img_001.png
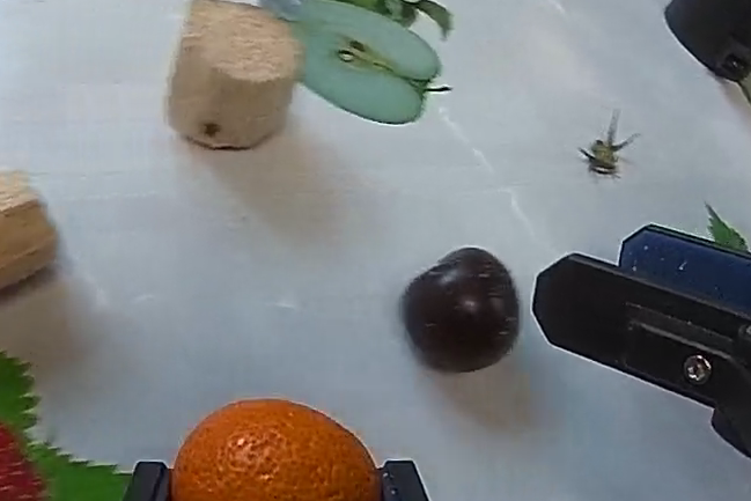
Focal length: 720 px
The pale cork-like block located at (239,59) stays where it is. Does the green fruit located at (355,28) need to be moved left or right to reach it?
left
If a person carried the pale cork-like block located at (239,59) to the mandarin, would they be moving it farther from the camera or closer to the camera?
closer
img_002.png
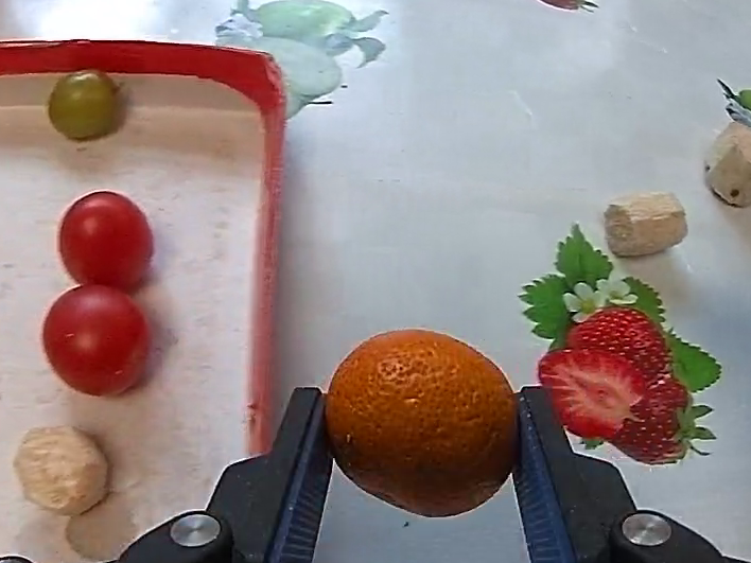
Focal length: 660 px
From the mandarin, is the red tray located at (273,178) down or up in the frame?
up
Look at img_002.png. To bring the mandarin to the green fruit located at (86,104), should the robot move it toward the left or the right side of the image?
left
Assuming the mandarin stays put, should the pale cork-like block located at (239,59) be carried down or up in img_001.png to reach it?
down
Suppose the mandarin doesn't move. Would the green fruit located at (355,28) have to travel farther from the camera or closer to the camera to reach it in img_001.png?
closer
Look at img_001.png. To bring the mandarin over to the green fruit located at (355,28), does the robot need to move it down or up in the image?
up
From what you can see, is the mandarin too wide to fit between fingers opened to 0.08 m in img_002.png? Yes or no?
no
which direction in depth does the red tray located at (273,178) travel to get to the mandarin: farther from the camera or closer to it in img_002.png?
closer
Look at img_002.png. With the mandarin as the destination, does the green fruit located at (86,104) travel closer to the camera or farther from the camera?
closer
